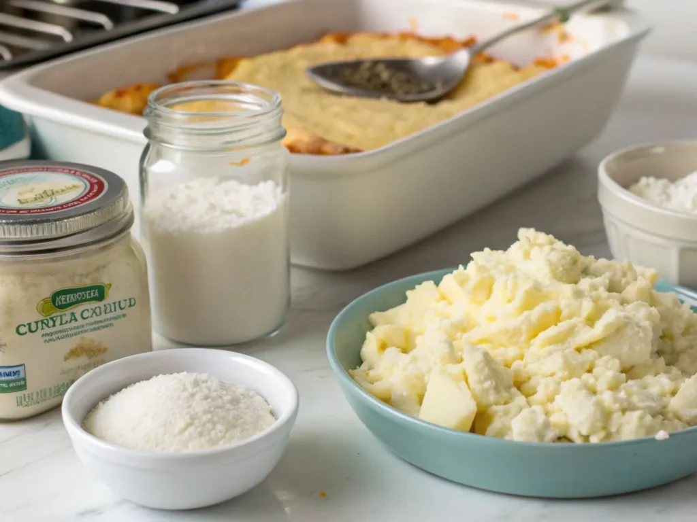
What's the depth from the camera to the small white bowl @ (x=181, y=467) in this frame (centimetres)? 58.3
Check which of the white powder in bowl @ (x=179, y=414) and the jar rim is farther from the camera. jar rim
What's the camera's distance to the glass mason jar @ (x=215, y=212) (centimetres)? 72.5
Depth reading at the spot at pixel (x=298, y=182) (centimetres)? 76.9
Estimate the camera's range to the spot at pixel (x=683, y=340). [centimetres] 65.7
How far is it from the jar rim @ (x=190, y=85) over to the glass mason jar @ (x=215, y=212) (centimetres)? 7.2
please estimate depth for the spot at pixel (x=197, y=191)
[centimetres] 73.4
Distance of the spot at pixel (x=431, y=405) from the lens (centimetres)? 61.4
